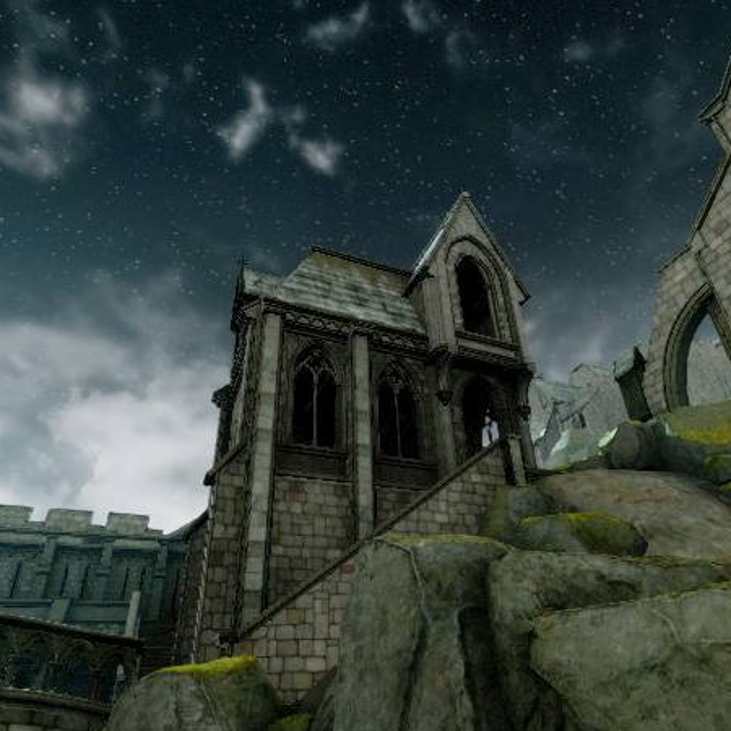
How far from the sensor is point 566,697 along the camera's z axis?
166 inches

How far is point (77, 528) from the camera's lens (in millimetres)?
29445

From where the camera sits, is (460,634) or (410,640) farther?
(410,640)

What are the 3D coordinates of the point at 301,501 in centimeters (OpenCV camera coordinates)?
(-192, 417, 1573)

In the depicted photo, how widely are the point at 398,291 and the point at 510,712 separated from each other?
68.5 feet

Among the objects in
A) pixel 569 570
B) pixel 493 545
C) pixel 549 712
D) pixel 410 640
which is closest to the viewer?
pixel 549 712

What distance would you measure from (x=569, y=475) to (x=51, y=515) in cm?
2796

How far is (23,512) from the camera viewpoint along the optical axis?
95.0 ft

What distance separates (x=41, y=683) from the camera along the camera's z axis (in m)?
21.8

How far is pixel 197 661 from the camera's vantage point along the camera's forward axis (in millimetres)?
12549

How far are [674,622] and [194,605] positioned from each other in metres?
18.9

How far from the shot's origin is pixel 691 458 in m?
15.0

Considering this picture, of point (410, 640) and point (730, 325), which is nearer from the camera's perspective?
point (410, 640)

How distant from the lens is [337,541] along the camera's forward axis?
1545 centimetres

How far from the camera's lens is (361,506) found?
52.4 ft

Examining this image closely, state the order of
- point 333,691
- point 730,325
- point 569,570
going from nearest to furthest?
point 569,570 < point 333,691 < point 730,325

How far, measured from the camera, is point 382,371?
20141mm

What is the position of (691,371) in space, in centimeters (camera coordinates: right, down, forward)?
(2988, 59, 4635)

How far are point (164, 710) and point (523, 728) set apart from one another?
539cm

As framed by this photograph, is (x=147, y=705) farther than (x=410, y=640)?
Yes

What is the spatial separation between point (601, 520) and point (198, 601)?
419 inches

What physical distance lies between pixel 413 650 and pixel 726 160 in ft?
73.6

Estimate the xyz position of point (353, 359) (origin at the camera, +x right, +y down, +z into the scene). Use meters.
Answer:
(-0.39, -0.16, 19.06)
